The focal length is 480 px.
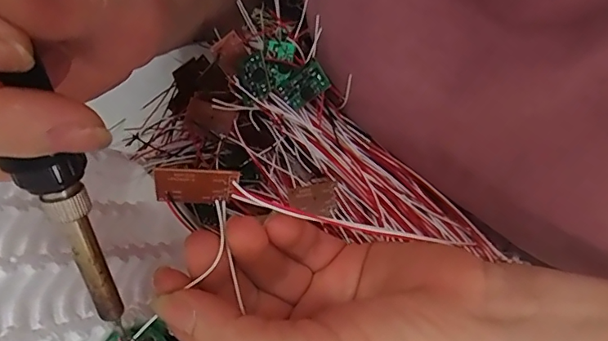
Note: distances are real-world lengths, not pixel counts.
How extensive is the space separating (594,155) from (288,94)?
0.15 m

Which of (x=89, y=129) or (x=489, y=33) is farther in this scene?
(x=489, y=33)

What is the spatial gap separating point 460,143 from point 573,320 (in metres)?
0.10

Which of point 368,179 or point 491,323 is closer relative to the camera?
point 491,323

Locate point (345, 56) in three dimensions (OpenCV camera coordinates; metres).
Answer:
(0.021, -0.059, 0.249)

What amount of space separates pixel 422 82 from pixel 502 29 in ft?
0.14

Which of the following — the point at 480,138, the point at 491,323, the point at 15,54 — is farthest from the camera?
the point at 480,138

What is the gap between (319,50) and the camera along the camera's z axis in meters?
0.26

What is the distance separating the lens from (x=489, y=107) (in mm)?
214

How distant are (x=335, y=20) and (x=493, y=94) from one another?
88mm

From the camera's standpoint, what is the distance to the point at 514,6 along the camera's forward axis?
188 millimetres

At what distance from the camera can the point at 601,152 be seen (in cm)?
18.9

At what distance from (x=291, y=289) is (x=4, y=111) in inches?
5.08

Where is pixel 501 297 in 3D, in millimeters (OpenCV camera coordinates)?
(68, 44, 165)

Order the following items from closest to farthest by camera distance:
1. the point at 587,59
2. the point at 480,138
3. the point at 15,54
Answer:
the point at 15,54
the point at 587,59
the point at 480,138

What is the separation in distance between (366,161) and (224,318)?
5.62 inches

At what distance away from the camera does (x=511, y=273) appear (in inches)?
6.85

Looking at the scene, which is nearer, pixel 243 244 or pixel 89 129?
pixel 89 129

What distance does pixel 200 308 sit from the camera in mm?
163

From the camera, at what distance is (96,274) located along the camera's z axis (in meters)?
0.15

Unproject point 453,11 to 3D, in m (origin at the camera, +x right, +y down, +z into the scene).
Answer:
(0.064, -0.068, 0.206)

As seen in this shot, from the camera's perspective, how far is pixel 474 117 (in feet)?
0.72

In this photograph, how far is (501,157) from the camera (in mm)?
221
